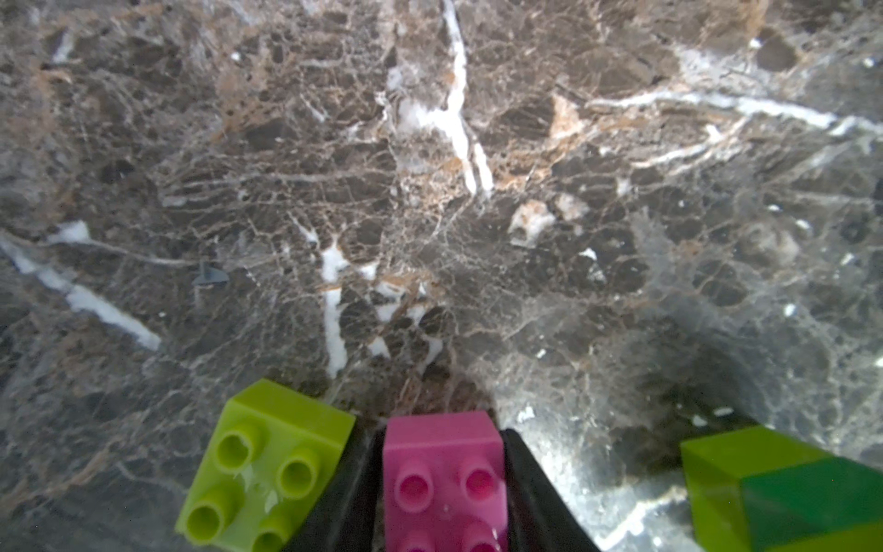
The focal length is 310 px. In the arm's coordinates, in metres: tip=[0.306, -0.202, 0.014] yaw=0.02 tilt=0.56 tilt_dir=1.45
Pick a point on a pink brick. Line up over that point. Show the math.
Pink brick: pixel (444, 477)
Going straight down, the gripper lands at: (434, 443)
Error right in the picture: about 0.001 m
Error up in the picture: about 0.000 m
Picture right, in the arm's axes = (cos(yaw), sin(yaw)) = (cos(0.02), sin(0.02)) = (1.000, 0.020)
Picture up, in the arm's axes = (-sin(yaw), cos(yaw)) = (-0.020, 1.000)
Move = error right * picture right + error up * picture up = 0.001 * (1.000, 0.020) + 0.000 * (-0.020, 1.000) = (0.001, 0.000) m
New position = tip + move = (0.306, -0.202) + (0.001, 0.000) = (0.307, -0.202) m
Distance to move = sqrt(0.001^2 + 0.000^2) = 0.001 m
Lined up before the move (within 0.02 m)? 0.001 < 0.02, so yes
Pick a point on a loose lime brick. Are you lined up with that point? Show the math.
Loose lime brick: pixel (263, 468)
Going straight down, the gripper lands at: (434, 443)
Error right in the picture: about -0.043 m
Error up in the picture: about 0.003 m
Picture right, in the arm's axes = (cos(yaw), sin(yaw)) = (cos(0.02), sin(0.02)) = (1.000, 0.020)
Picture up, in the arm's axes = (-sin(yaw), cos(yaw)) = (-0.020, 1.000)
Move = error right * picture right + error up * picture up = -0.043 * (1.000, 0.020) + 0.003 * (-0.020, 1.000) = (-0.043, 0.002) m
New position = tip + move = (0.306, -0.202) + (-0.043, 0.002) = (0.263, -0.200) m
Distance to move = sqrt((-0.043)^2 + 0.002^2) = 0.043 m
Lined up (within 0.02 m)? 0.043 >= 0.02, so no
